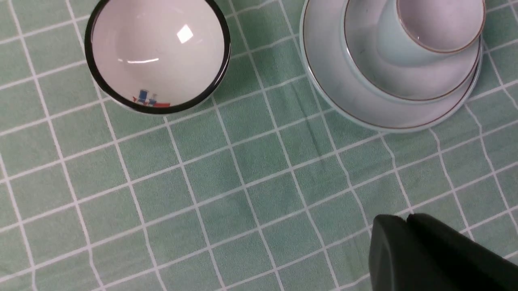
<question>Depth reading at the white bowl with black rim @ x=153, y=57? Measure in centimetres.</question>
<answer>32.0 cm</answer>
